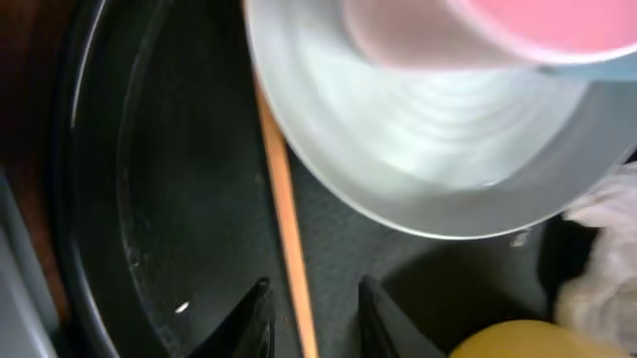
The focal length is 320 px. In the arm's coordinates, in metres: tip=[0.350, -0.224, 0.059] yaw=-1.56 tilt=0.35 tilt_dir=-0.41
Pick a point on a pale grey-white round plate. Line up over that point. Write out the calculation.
Pale grey-white round plate: pixel (438, 170)
Going straight down, the gripper lands at: (298, 232)
Error right in the image: about 0.068 m
Error up in the image: about 0.030 m
Image right, in the arm's axes = (cos(yaw), sin(yaw)) = (cos(-1.56), sin(-1.56)) = (0.011, -1.000)
Image up, in the arm's axes = (-sin(yaw), cos(yaw)) = (1.000, 0.011)
Move = error right * image right + error up * image up = 0.068 * (0.011, -1.000) + 0.030 * (1.000, 0.011) = (0.031, -0.068) m
New position = tip + move = (0.350, -0.224) + (0.031, -0.068) = (0.381, -0.292) m
Length of the move = sqrt(0.031^2 + (-0.068)^2) = 0.075 m
Lined up to begin with (within 0.02 m)? 0.075 >= 0.02, so no
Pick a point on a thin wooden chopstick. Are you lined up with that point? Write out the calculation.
Thin wooden chopstick: pixel (285, 199)
Going straight down, the gripper lands at: (298, 232)
Error right in the image: about -0.007 m
Error up in the image: about 0.017 m
Image right, in the arm's axes = (cos(yaw), sin(yaw)) = (cos(-1.56), sin(-1.56)) = (0.011, -1.000)
Image up, in the arm's axes = (-sin(yaw), cos(yaw)) = (1.000, 0.011)
Move = error right * image right + error up * image up = -0.007 * (0.011, -1.000) + 0.017 * (1.000, 0.011) = (0.017, 0.007) m
New position = tip + move = (0.350, -0.224) + (0.017, 0.007) = (0.367, -0.217) m
Length of the move = sqrt(0.017^2 + 0.007^2) = 0.018 m
Lined up (within 0.02 m)? 0.018 < 0.02, so yes
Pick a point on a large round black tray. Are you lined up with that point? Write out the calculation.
Large round black tray: pixel (150, 199)
Going straight down, the gripper lands at: (298, 232)
Error right in the image: about -0.066 m
Error up in the image: about 0.018 m
Image right, in the arm's axes = (cos(yaw), sin(yaw)) = (cos(-1.56), sin(-1.56)) = (0.011, -1.000)
Image up, in the arm's axes = (-sin(yaw), cos(yaw)) = (1.000, 0.011)
Move = error right * image right + error up * image up = -0.066 * (0.011, -1.000) + 0.018 * (1.000, 0.011) = (0.017, 0.066) m
New position = tip + move = (0.350, -0.224) + (0.017, 0.066) = (0.367, -0.158) m
Length of the move = sqrt(0.017^2 + 0.066^2) = 0.068 m
Lined up (within 0.02 m)? 0.068 >= 0.02, so no
